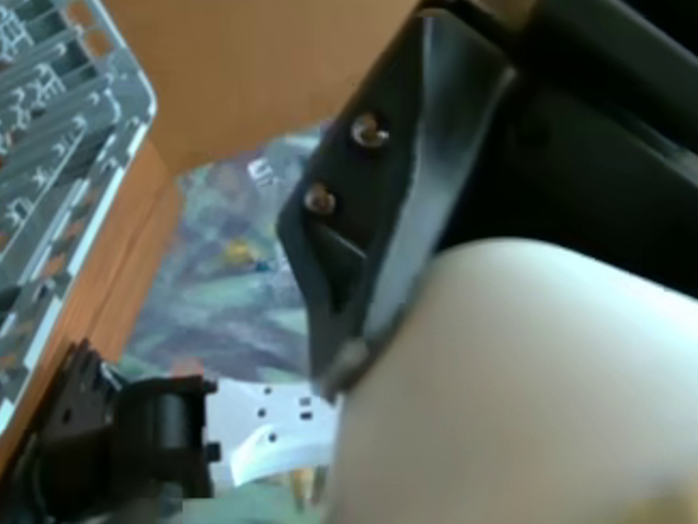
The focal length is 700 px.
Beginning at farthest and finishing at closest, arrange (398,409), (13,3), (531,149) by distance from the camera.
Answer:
(13,3)
(531,149)
(398,409)

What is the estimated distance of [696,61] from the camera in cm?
15.2

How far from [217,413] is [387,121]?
35.9cm

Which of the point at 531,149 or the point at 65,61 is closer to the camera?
the point at 531,149

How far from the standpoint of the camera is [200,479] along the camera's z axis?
1.474 feet

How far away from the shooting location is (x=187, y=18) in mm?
864

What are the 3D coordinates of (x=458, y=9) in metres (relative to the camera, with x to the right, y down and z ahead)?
(0.025, -0.058, 0.164)

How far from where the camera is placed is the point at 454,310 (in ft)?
0.354

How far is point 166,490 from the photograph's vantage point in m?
0.446

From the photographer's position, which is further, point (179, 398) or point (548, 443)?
point (179, 398)

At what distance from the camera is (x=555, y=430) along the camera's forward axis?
0.077m

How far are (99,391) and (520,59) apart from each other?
0.528 m

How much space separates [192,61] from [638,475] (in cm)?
90.1

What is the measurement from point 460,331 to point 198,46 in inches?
33.70

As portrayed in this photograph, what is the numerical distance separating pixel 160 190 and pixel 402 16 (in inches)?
14.69

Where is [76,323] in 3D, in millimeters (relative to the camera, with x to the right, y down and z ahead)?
(-252, 56, 623)

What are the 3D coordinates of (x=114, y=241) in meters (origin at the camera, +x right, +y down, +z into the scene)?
(-0.253, -0.022, 0.733)

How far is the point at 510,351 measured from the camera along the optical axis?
9.3cm

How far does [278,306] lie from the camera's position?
3.435 ft

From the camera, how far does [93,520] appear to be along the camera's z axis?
0.489 m

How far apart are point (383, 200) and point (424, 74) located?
29 mm

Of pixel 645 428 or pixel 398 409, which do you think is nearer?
pixel 645 428

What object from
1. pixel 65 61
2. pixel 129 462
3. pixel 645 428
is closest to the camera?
pixel 645 428
